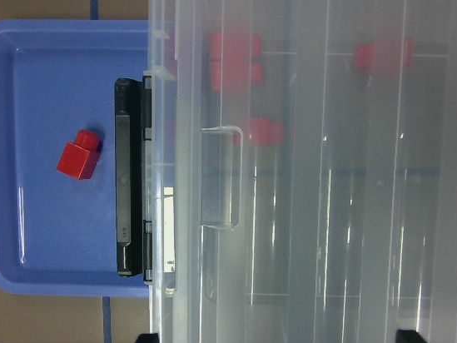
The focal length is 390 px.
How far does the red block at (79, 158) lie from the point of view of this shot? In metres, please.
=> 0.455 metres
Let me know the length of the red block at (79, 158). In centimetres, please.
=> 5.9 centimetres
